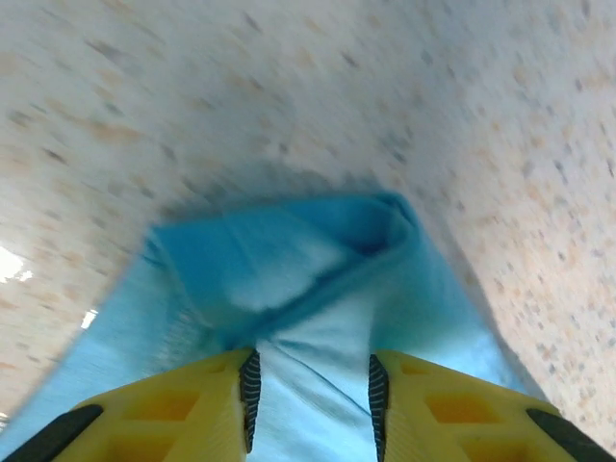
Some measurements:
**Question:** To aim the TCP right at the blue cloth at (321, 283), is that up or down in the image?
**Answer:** up

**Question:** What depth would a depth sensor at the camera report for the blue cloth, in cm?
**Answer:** 9.3

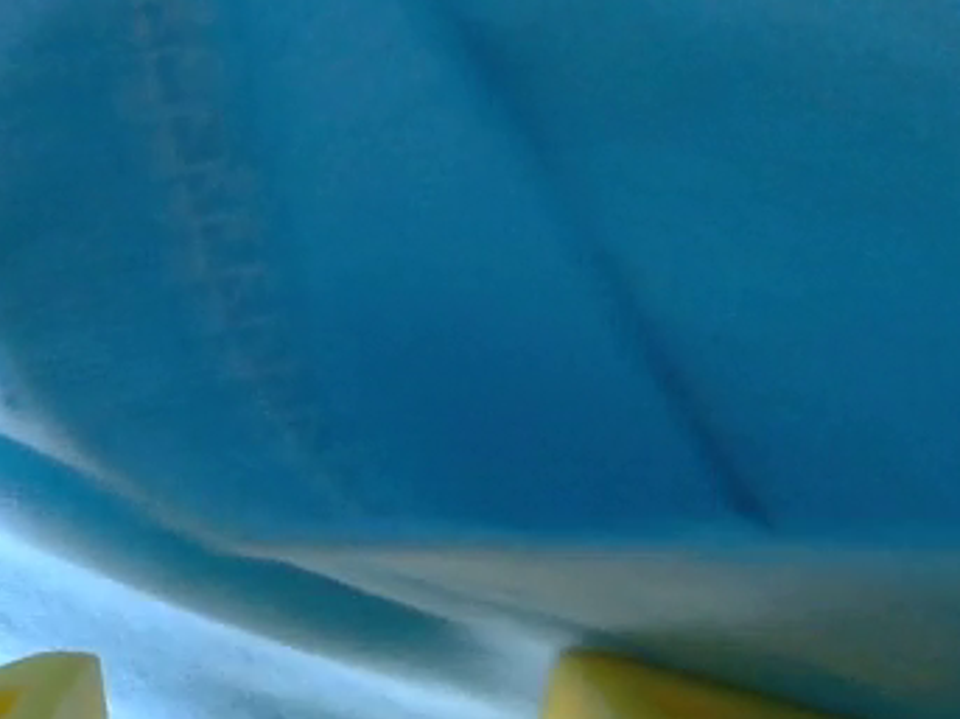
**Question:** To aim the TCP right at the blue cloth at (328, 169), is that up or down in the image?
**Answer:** up

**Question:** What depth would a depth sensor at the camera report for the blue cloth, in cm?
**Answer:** 8.1

